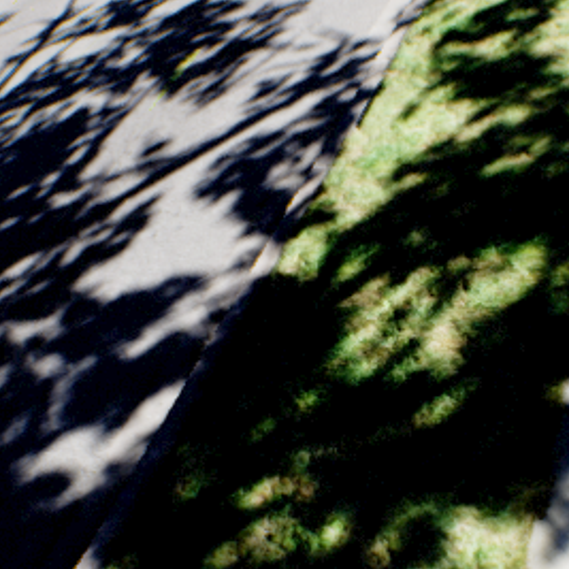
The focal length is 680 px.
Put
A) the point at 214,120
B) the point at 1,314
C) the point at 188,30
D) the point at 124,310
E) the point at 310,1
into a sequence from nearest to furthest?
the point at 124,310, the point at 1,314, the point at 214,120, the point at 310,1, the point at 188,30

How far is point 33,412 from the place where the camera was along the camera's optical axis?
451cm

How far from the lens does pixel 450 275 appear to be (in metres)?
3.71

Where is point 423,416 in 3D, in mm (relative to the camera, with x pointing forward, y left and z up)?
(3123, -664, -632)

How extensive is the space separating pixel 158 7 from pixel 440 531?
8.14 m

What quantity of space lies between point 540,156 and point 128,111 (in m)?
4.48

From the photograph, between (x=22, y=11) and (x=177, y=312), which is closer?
(x=177, y=312)

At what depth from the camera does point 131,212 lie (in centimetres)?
584

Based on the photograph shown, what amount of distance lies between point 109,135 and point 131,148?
0.49 m

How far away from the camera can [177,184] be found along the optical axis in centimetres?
587

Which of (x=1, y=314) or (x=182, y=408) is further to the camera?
(x=1, y=314)

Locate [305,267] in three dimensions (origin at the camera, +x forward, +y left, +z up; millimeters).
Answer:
(4265, -155, 87)

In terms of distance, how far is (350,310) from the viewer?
12.6 ft

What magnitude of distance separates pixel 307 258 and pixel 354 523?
188 centimetres

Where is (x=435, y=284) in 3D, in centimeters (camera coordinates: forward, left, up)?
(371, -85, -1)

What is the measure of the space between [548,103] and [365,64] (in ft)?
6.70

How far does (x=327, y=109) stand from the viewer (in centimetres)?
581

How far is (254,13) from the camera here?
25.8 ft

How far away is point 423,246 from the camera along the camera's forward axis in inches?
156

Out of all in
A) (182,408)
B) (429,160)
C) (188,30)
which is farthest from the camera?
(188,30)

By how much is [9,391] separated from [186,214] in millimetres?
1797

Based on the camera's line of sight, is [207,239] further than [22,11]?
No

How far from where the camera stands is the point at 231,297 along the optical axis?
4552 millimetres
